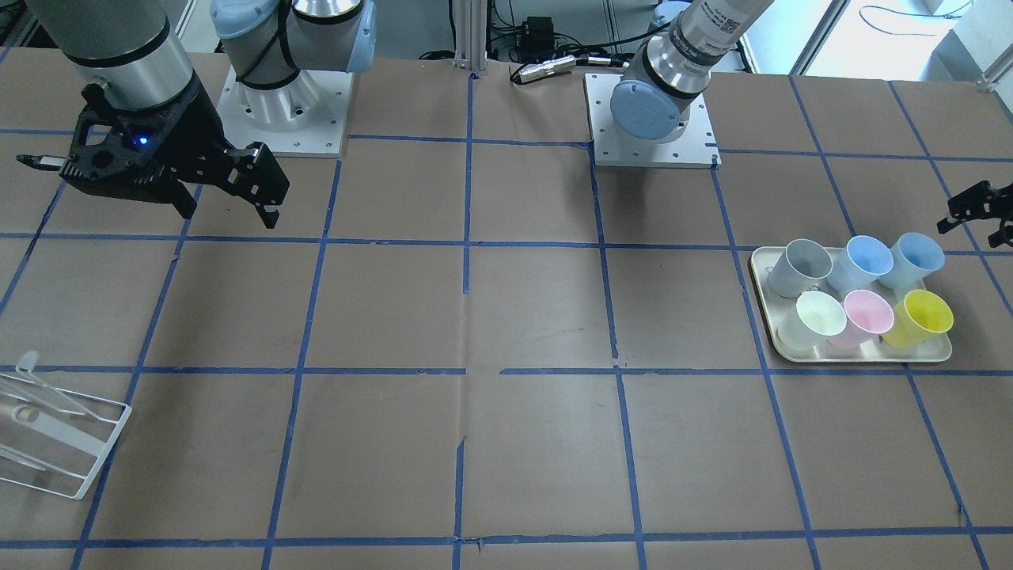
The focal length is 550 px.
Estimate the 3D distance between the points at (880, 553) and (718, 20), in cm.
75.6
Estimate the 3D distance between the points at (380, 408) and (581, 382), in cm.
30.7
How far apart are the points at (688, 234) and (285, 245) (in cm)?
71.4
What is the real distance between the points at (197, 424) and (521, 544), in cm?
49.1
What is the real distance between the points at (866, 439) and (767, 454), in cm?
16.3
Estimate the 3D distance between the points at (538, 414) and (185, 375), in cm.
53.4
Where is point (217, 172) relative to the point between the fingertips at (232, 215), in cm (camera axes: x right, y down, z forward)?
2.6, -3.0, -7.9
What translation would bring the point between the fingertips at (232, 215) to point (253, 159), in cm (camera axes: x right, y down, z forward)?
6.6, -3.9, -9.3
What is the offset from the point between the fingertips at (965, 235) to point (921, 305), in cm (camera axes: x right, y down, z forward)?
-7.6, 11.3, -0.6
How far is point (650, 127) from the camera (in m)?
0.91
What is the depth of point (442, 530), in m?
0.74
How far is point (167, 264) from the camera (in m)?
0.92
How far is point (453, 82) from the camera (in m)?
1.16
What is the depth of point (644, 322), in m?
0.91
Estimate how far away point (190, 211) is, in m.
0.59
